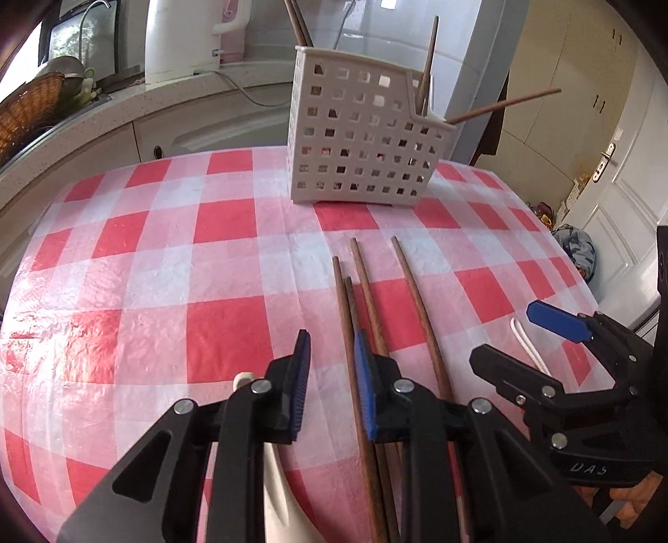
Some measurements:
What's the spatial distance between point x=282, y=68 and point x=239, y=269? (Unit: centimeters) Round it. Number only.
45

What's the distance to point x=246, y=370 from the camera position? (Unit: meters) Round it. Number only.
0.14

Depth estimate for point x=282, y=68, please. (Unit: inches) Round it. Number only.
15

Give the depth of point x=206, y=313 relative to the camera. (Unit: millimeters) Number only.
156

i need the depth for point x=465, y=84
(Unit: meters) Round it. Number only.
0.37

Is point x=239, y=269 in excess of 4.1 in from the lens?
yes

